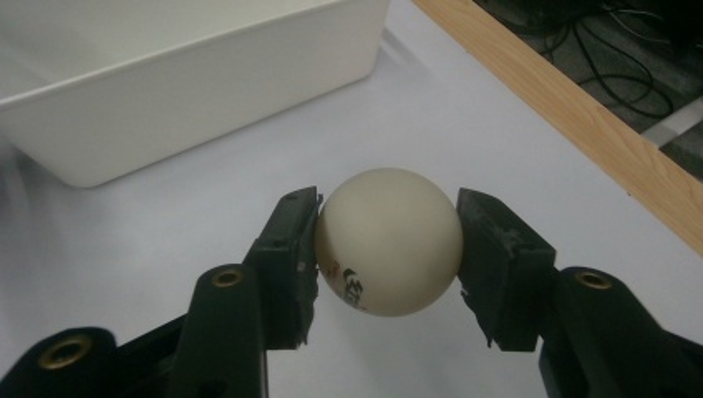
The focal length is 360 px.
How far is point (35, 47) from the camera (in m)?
0.25
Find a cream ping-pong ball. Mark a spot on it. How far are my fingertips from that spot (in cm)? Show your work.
Where the fingertips would meet: pixel (379, 219), depth ≈ 11.2 cm
Cream ping-pong ball: pixel (387, 242), depth ≈ 8.3 cm
Forward = object depth − fingertip depth = 8.3 − 11.2 = -2.9 cm
Right of the fingertips ≈ -0.1 cm
Down from the fingertips ≈ 0.4 cm
Distance = √(forward² + right² + down²) = √((-2.9)² + (-0.1)² + 0.4²) = 2.9 cm
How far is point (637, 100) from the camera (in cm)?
130.3
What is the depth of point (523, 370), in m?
0.23
